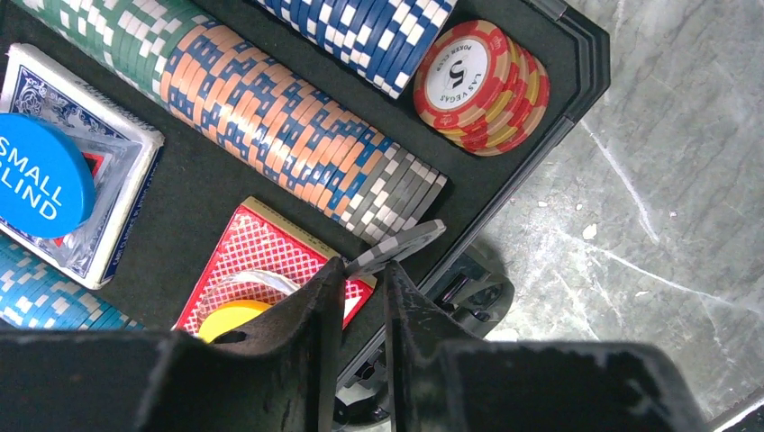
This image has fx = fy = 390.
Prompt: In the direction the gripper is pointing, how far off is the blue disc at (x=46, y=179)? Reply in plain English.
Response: About 2.3 centimetres.

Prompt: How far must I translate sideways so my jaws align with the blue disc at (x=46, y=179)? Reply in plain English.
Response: Close to 12.3 centimetres to the left.

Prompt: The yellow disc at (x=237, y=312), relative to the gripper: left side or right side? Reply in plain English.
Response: I'm going with left.

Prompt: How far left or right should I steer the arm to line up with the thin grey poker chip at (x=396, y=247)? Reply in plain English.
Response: It comes to 1.1 centimetres to the right.

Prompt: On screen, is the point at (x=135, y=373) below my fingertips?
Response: Yes.

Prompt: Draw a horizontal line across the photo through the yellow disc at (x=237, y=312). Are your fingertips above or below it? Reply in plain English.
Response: The fingertips appear above the yellow disc at (x=237, y=312) in the photo.

